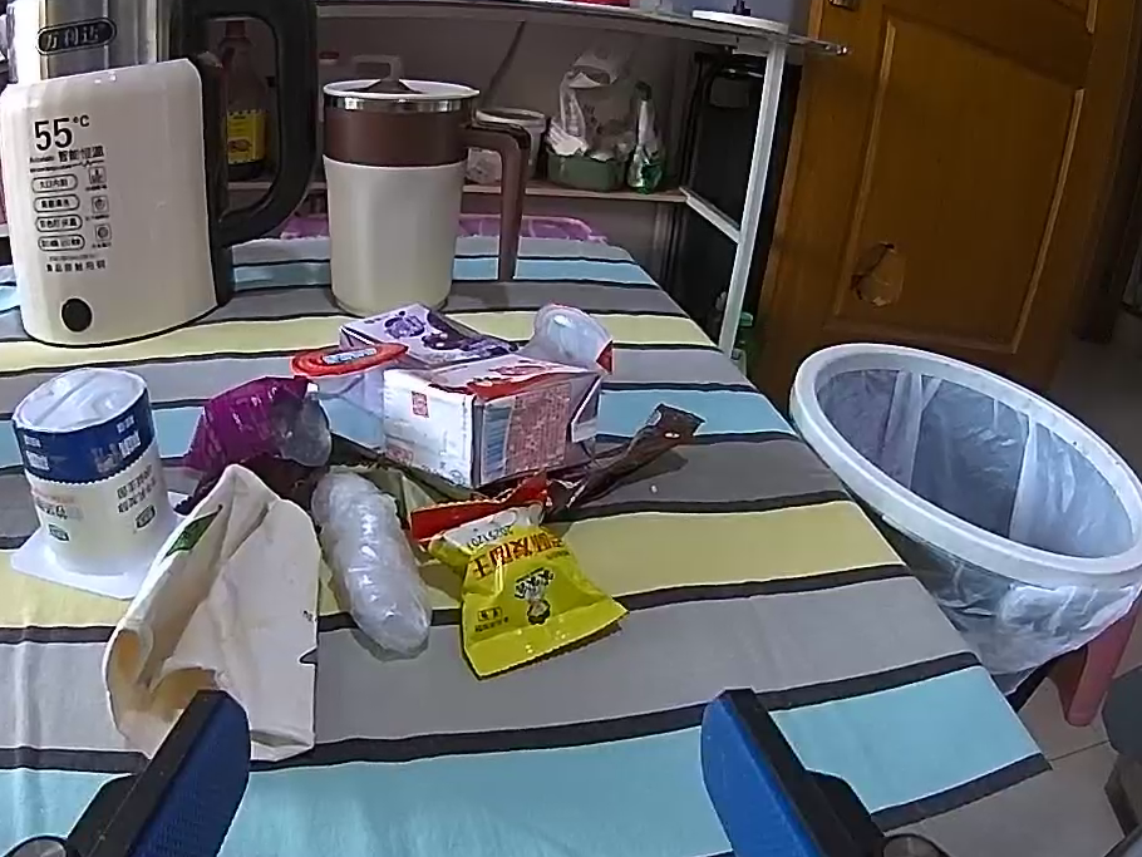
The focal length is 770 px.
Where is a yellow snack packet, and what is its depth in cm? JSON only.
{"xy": [526, 594], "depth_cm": 23.8}
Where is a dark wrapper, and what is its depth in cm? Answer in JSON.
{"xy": [621, 458], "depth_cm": 31.0}
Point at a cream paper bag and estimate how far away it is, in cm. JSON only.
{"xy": [227, 607], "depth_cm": 22.0}
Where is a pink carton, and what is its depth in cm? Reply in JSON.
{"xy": [490, 420], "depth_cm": 26.3}
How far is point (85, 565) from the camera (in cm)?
24.7
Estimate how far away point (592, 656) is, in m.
0.238
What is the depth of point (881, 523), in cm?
32.5
